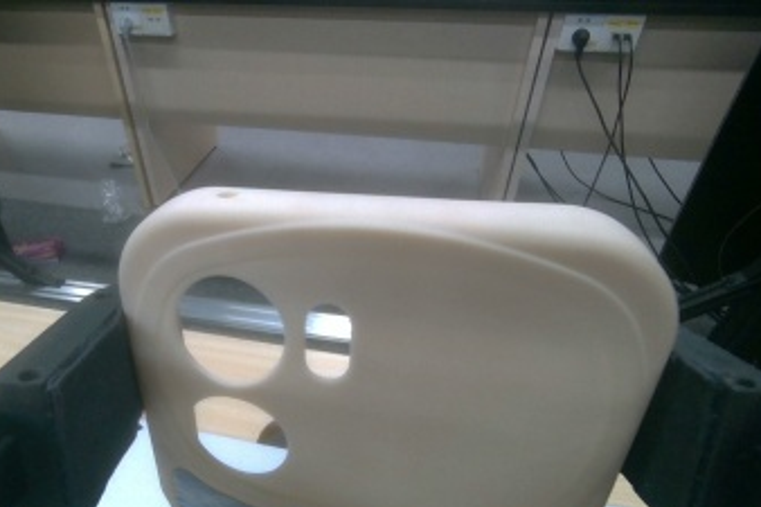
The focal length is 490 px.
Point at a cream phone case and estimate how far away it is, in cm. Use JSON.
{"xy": [415, 339], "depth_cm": 7.1}
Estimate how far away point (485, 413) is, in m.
0.074
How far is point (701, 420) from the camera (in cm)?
6.7
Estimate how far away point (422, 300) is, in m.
0.069
